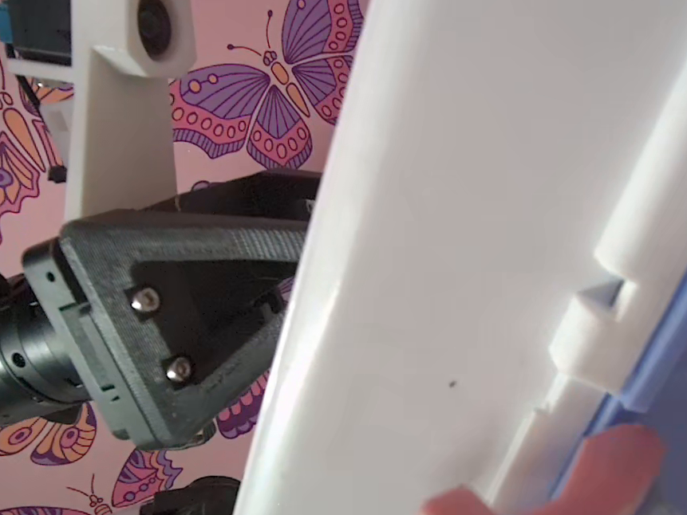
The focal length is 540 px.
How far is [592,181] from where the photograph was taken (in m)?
0.070

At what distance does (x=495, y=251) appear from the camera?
7.7cm

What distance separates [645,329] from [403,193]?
42mm

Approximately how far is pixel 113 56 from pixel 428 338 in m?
0.154

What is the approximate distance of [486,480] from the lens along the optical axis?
0.098m

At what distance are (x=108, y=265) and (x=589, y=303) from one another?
133mm

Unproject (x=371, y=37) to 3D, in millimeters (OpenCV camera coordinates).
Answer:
(4, -26, 71)

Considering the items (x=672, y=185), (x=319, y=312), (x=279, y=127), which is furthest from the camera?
(x=279, y=127)

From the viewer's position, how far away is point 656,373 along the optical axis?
7.6cm

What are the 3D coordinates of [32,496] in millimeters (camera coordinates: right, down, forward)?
(-376, 284, 762)

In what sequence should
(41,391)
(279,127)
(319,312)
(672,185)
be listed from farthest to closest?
(279,127)
(41,391)
(319,312)
(672,185)

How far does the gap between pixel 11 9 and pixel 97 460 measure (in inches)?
26.88

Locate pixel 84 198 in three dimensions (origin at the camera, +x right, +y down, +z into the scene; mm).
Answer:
(-76, -16, 192)

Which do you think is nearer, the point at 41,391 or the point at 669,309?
the point at 669,309

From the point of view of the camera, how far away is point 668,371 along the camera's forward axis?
76mm

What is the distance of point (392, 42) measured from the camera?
68 mm

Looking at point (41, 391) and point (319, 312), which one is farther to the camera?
point (41, 391)

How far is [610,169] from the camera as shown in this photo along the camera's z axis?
6.9 cm

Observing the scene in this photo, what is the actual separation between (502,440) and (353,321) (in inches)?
1.41

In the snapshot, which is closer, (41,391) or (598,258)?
(598,258)

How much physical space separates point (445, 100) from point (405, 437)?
0.056 meters

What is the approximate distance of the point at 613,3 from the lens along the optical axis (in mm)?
60

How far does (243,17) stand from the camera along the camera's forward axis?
0.674 meters
